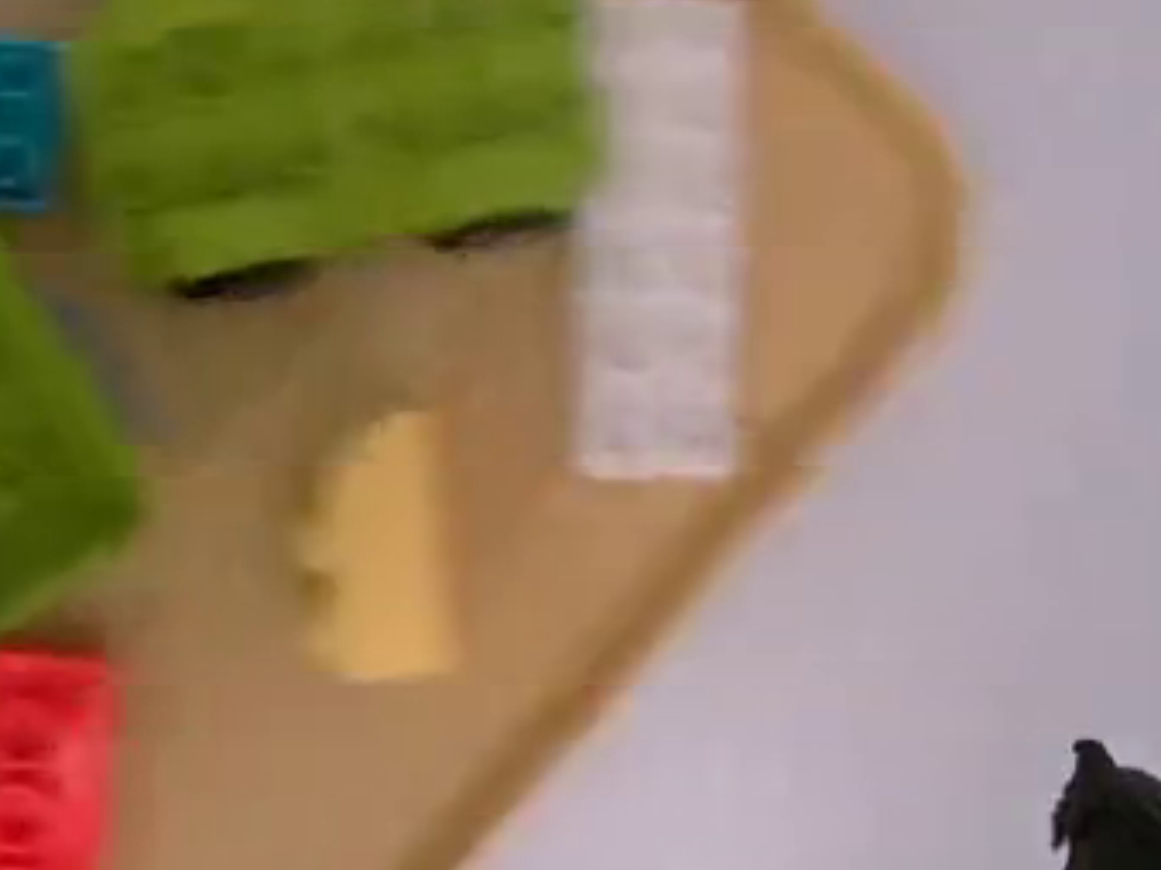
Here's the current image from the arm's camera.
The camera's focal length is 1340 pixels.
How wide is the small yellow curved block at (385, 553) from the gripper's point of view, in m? 0.027 m.
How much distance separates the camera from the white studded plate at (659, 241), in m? 0.266 m.
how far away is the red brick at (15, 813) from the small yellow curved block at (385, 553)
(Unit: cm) 8.9 cm.
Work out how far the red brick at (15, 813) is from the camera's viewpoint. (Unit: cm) 25.5 cm.
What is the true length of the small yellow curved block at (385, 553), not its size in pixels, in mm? 46 mm.
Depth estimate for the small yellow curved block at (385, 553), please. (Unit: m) 0.241 m.
